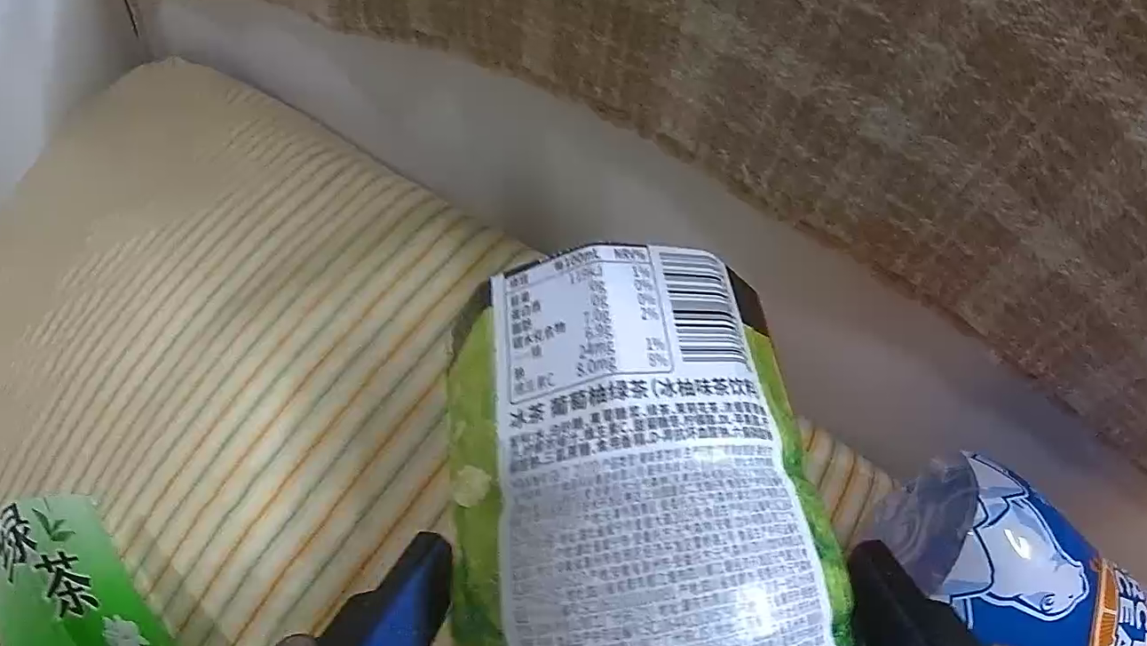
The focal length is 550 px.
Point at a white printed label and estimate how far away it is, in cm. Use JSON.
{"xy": [649, 526], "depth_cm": 8.0}
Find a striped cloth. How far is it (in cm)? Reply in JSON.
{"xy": [196, 339], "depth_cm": 15.0}
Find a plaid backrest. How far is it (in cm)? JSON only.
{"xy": [818, 37], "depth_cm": 9.3}
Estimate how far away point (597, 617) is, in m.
0.075
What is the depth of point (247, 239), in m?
0.170
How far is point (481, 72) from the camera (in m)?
0.146
